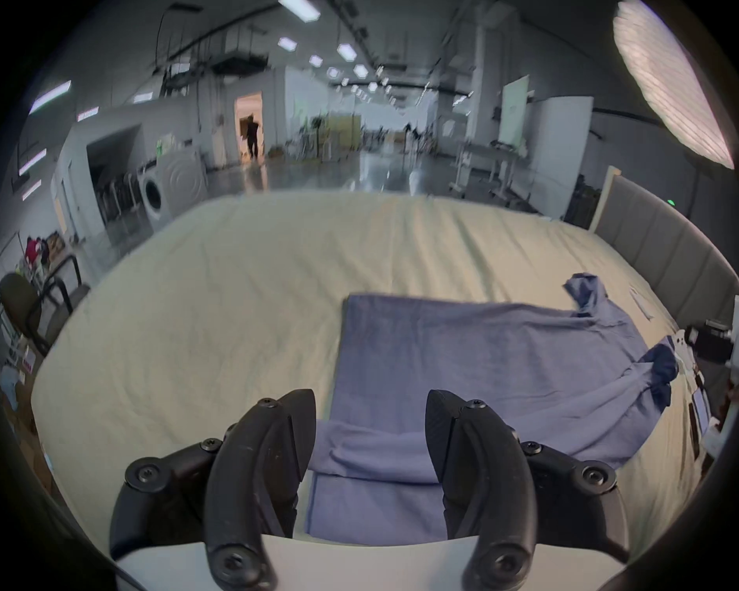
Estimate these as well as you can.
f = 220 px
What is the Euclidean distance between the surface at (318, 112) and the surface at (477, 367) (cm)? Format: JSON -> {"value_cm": 736.3}
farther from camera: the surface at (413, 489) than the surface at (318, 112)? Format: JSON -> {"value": false}
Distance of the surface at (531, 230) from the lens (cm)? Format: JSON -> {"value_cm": 62.4}
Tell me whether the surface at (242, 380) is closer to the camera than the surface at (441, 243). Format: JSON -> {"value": true}
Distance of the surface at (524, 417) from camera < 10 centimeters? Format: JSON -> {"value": false}
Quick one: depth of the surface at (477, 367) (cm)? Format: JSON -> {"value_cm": 25.0}
